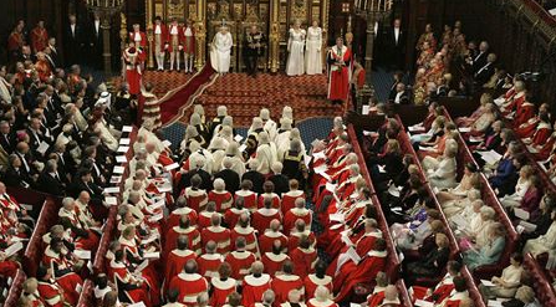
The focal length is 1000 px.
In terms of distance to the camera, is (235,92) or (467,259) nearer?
(467,259)

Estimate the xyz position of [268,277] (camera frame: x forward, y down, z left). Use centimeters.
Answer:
(1553, 194, 16)

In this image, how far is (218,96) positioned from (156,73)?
7.66 feet

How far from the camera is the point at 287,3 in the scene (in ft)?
90.9

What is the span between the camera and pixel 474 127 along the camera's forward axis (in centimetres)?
2154

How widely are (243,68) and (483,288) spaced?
13648 mm

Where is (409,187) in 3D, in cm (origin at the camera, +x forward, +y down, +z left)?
(1866, 63, -246)

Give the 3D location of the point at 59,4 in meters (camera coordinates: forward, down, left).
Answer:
(28.40, -4.26, 6.25)

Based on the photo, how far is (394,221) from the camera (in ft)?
59.7

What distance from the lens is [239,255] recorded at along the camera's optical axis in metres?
16.6

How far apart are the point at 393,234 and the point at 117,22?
14.2m

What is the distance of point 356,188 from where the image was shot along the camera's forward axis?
1860 centimetres

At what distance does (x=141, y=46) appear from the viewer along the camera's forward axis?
2590 centimetres

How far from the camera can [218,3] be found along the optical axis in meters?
27.7

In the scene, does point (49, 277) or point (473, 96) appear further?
point (473, 96)

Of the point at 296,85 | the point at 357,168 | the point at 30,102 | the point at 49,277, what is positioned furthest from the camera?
the point at 296,85

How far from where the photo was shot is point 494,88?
76.9 ft

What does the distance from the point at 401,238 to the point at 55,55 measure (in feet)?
42.4

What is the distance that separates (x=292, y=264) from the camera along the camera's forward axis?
51.7 feet

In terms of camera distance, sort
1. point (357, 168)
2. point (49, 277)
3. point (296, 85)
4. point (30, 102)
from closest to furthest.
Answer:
point (49, 277) < point (357, 168) < point (30, 102) < point (296, 85)

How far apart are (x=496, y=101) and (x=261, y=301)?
9567 millimetres

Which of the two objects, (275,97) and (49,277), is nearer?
(49,277)

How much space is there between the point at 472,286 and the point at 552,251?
234 centimetres
